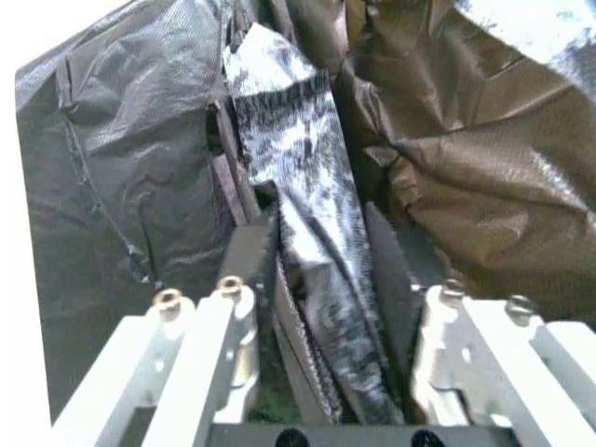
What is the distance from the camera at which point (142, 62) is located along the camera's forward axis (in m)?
0.204

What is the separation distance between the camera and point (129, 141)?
197 millimetres

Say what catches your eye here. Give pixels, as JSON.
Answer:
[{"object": "garbage bag", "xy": [312, 242]}]

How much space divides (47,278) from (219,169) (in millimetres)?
119

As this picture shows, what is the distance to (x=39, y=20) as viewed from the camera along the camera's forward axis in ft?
0.657

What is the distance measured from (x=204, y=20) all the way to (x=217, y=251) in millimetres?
127

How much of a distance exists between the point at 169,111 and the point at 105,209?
0.209 ft

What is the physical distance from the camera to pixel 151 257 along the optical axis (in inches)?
7.85

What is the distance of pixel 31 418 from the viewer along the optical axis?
198mm

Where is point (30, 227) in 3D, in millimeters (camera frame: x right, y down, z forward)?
(-166, 0, 187)

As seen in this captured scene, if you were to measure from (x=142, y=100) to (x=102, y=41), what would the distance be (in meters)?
0.039

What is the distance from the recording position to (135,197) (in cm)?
19.6

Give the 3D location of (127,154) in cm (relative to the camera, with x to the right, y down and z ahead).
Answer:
(-11.0, -3.6, 19.6)

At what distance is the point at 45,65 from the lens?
194 mm

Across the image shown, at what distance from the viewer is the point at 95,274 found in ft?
0.634

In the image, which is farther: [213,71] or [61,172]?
[213,71]
